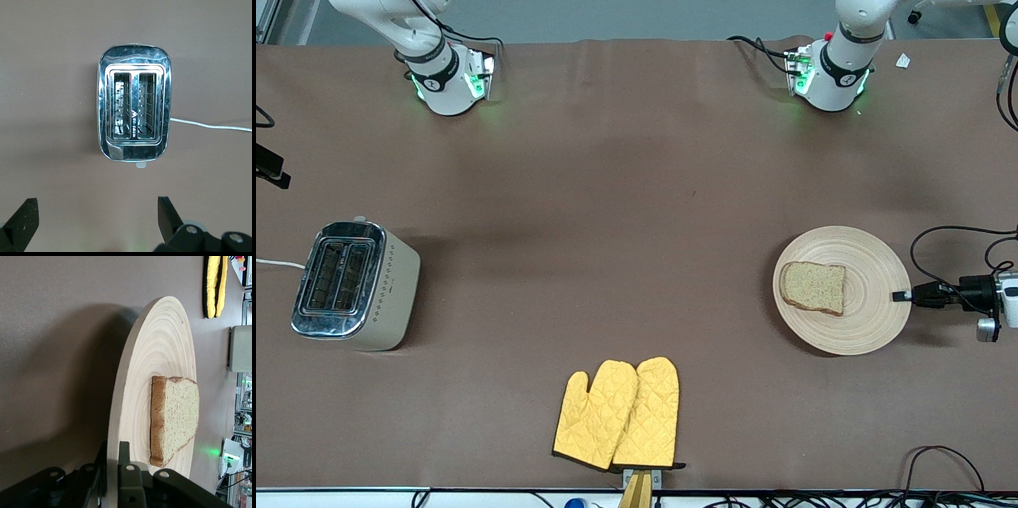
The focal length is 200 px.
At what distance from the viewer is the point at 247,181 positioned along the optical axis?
67.5cm

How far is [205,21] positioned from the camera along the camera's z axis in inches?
22.99

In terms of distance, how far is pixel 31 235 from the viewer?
136mm

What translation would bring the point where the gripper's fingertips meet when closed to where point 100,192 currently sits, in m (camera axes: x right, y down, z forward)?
(-0.058, 0.153, 0.484)

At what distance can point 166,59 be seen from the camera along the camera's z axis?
417 mm

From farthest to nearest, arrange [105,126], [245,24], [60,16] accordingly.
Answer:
1. [245,24]
2. [60,16]
3. [105,126]

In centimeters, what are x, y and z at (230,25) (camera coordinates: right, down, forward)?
(29.3, -28.2, 59.1)

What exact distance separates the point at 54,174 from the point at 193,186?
0.45 metres

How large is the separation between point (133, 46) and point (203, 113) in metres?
0.33

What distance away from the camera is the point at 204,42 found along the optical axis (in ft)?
1.95

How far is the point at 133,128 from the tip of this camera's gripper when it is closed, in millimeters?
283

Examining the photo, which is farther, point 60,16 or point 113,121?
point 60,16

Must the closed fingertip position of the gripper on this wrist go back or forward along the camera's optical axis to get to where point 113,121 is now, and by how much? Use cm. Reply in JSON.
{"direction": "forward", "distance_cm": 27.4}

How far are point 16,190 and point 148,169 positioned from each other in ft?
1.41

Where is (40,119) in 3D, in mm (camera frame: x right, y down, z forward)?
(-258, -18, 593)

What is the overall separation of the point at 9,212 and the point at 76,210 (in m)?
0.22

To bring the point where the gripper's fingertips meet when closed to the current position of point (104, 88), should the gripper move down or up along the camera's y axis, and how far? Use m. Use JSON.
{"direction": "up", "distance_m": 0.139}

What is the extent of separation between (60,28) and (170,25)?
0.31 metres

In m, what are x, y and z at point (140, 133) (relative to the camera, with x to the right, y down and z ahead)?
(0.033, 0.016, 0.470)

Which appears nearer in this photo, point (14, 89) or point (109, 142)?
point (109, 142)

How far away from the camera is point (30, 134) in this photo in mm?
597

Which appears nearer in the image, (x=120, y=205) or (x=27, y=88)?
(x=27, y=88)

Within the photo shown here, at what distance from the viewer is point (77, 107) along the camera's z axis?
1.958 ft

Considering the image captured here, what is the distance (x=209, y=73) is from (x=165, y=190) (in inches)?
15.11

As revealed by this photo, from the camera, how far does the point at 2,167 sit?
0.61 meters

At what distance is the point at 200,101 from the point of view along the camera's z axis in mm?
621

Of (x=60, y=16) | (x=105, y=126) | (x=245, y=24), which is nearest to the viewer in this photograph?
(x=105, y=126)
